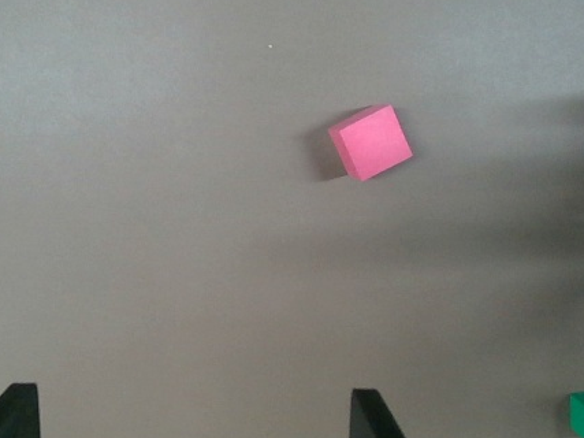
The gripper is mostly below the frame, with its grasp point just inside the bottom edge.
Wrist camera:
displacement to the red foam cube located at (371,144), fingertip origin, gripper axes
Answer in a sentence.
Answer:
The arm brings its fingertips to the red foam cube located at (371,144) by translating the gripper 15.7 centimetres to the right, 10.4 centimetres up and 39.3 centimetres forward.
